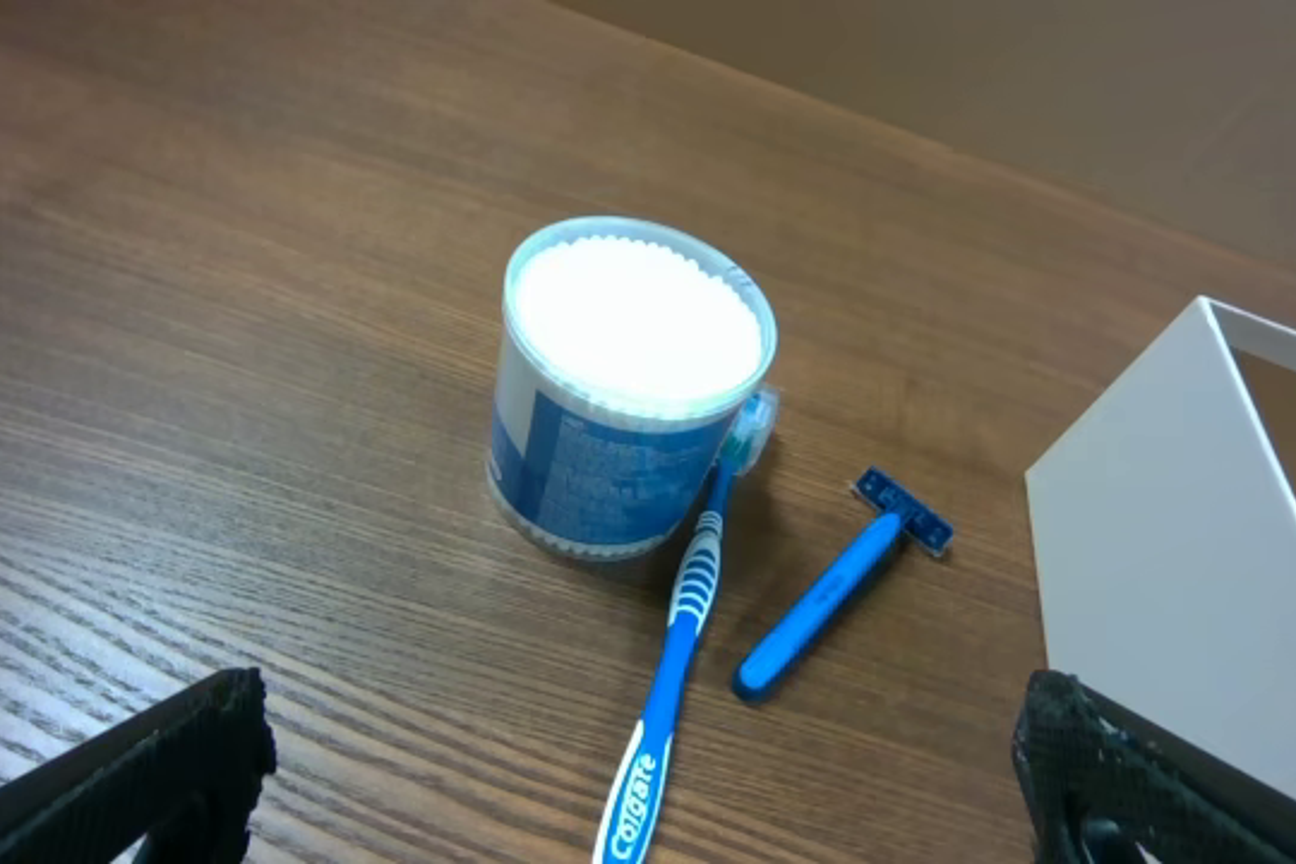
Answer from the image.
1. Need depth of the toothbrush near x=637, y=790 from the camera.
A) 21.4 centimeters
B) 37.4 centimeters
A
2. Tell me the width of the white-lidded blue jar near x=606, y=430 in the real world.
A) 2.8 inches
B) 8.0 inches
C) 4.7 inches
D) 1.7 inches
A
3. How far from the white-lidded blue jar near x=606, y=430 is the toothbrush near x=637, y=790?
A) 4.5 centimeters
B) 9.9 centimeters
B
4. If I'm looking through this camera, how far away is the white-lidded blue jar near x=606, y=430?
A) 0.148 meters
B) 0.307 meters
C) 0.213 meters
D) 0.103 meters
C
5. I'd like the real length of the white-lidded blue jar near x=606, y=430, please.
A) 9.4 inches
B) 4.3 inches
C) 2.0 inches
B
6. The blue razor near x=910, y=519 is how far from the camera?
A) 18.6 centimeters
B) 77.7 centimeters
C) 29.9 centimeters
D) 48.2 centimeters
C
